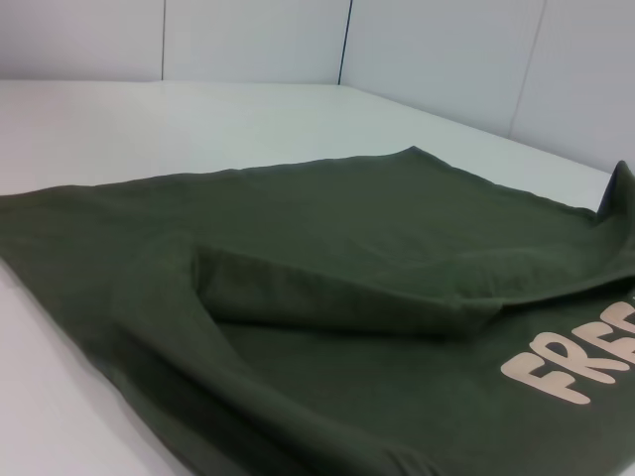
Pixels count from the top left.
pixel <123, 446> depth value	0.244 m
direct distance pixel <401, 408>–pixel <123, 446>	0.125 m
estimated depth of pixel <401, 408>	0.286 m
greater camera distance (pixel <42, 314>, pixel <227, 71>)	Pixel <227, 71>
pixel <133, 351> camera depth	0.296 m
